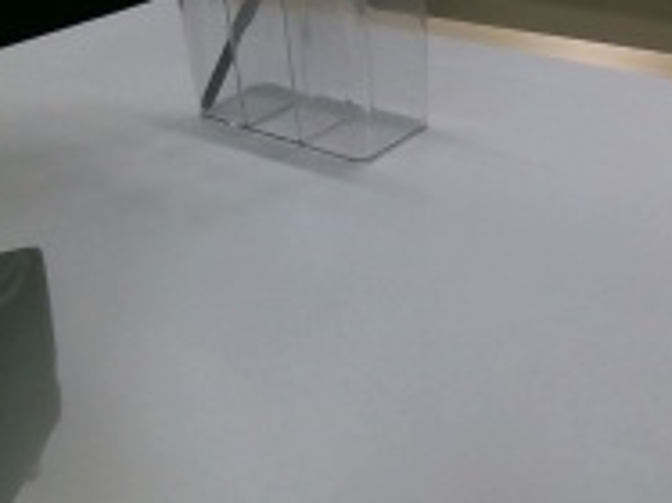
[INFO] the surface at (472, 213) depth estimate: 0.330 m
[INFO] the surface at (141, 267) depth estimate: 0.320 m
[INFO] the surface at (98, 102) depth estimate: 0.485 m
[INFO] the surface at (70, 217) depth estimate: 0.361 m
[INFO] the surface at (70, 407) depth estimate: 0.252 m
